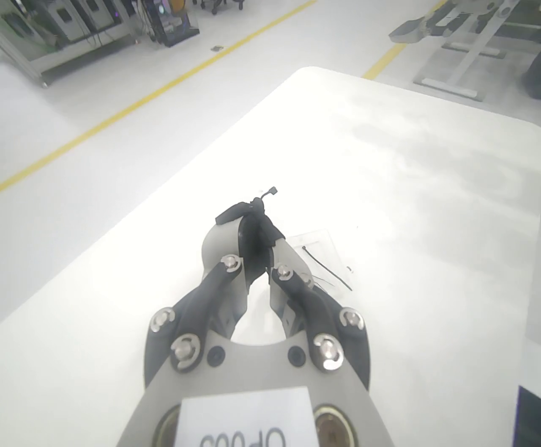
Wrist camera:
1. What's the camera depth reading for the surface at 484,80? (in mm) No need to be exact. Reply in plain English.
Seen from the camera, the surface at 484,80 lies at a depth of 1552 millimetres.
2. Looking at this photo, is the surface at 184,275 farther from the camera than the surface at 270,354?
yes
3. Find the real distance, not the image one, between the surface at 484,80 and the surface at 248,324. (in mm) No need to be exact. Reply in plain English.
The surface at 248,324 lies at a distance from the surface at 484,80 of about 2618 millimetres.
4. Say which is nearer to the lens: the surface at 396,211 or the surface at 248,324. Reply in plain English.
Depth-wise, of the surface at 396,211 and the surface at 248,324, the nearer is the surface at 248,324.
